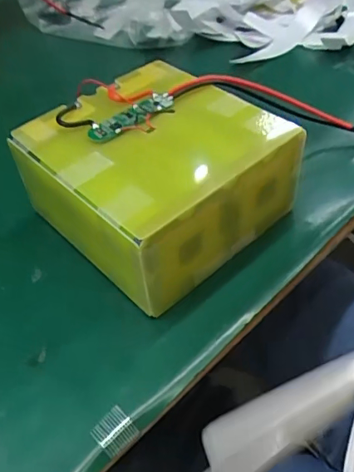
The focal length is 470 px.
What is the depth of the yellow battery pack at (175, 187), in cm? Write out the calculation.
Edge pixels: (108, 279), (299, 125)
Real span ≈ 17.2 cm
Span in pixels = √((299 − 108)² + (279 − 125)²) = 245 px
Depth = focal length × real span / span in pixels = 470 × 17.2 / 245 = 33.0 cm
